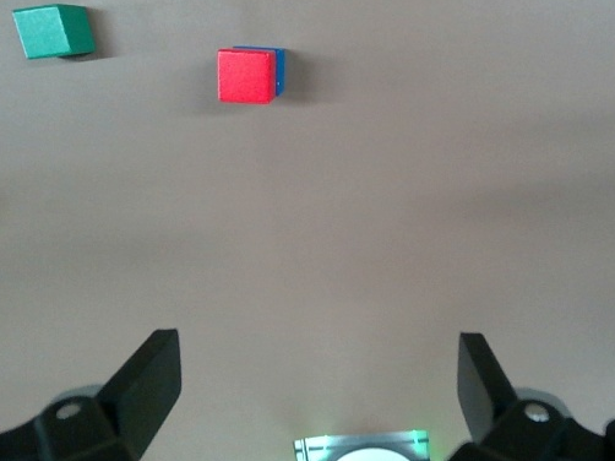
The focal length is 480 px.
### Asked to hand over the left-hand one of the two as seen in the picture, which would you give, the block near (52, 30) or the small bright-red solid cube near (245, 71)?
The block.

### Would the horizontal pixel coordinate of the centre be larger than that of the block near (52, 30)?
Yes.

